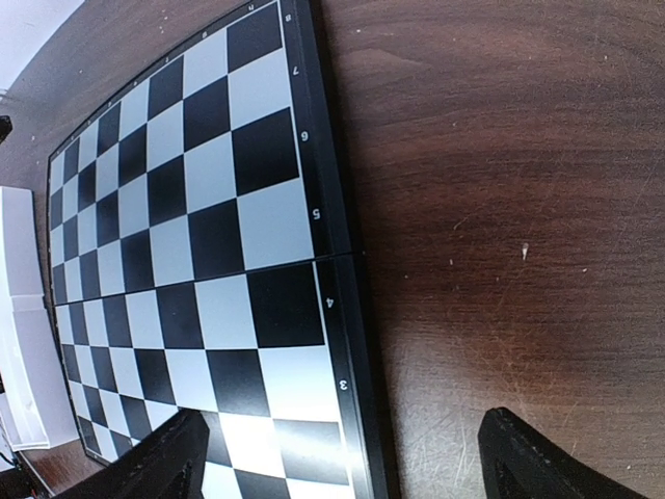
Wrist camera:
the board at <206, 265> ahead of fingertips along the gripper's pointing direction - 7.4 centimeters
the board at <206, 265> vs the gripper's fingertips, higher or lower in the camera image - Higher
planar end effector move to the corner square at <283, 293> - Left by 2.3 centimeters, up by 1.5 centimeters
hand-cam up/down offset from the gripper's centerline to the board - Up by 1.8 centimeters
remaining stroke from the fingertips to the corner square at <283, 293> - 5.5 centimeters
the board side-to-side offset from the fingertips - Left by 6.2 centimeters
